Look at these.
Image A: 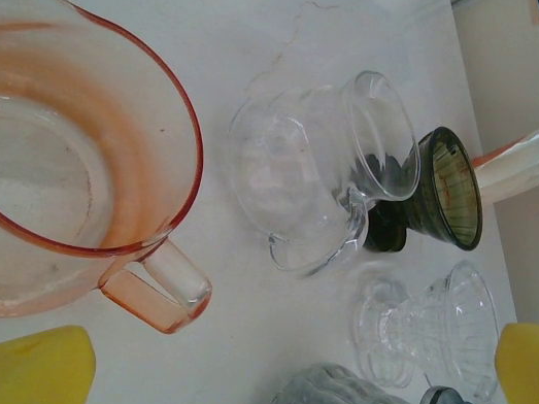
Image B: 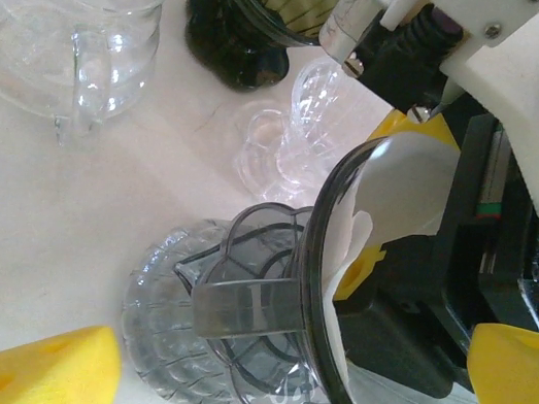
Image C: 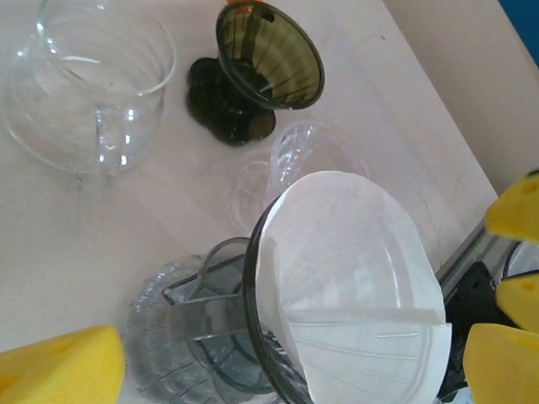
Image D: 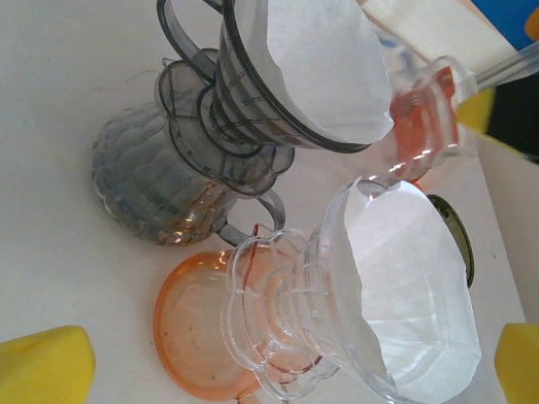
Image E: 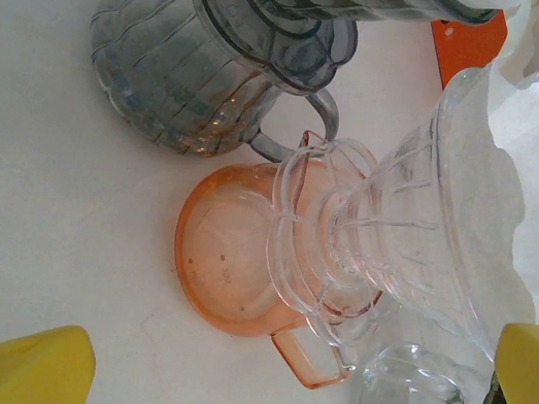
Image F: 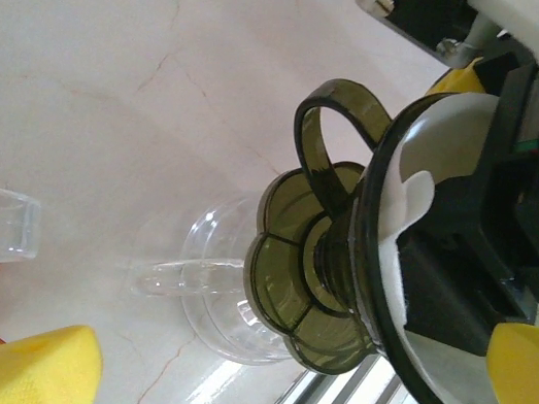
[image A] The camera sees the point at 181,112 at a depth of 144 mm.
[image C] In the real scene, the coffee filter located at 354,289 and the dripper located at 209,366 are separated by 83 mm, point to point.
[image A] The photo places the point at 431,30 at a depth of 613 mm.
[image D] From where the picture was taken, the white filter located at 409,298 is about 219 mm away.
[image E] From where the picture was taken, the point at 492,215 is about 94 mm away.
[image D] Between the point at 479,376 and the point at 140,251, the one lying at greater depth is the point at 479,376.
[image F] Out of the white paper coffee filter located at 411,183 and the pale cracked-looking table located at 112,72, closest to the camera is the white paper coffee filter.
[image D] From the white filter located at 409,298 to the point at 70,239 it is 209 mm.
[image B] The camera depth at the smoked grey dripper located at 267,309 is 109 mm.
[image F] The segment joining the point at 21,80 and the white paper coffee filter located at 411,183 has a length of 229 mm.
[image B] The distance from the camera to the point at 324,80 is 281 mm.
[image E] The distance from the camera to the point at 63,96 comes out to 207 mm.
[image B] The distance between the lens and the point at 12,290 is 210 mm.
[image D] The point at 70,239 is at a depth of 262 mm.
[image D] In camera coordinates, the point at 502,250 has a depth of 718 mm.
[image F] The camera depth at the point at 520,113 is 116 mm.
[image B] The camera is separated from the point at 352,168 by 117 mm.
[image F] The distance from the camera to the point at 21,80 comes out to 233 mm.
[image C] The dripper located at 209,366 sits 206 mm from the camera.
